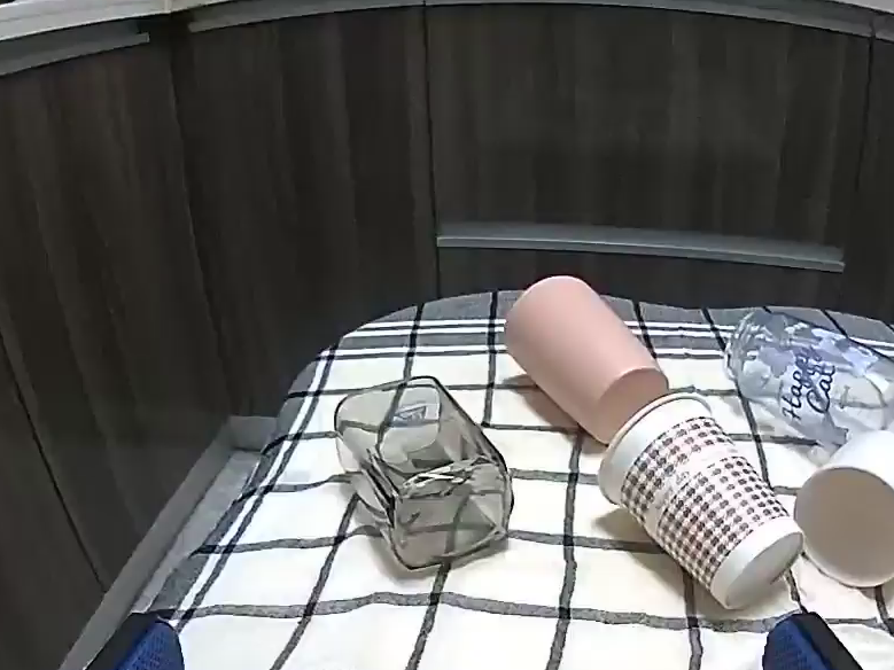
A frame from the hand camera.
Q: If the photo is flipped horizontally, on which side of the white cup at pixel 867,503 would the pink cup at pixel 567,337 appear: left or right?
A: right
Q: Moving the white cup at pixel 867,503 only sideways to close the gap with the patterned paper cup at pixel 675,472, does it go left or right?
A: left
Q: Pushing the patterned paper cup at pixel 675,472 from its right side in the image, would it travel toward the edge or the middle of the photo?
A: the middle
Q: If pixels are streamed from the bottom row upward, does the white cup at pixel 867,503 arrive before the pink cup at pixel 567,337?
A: yes
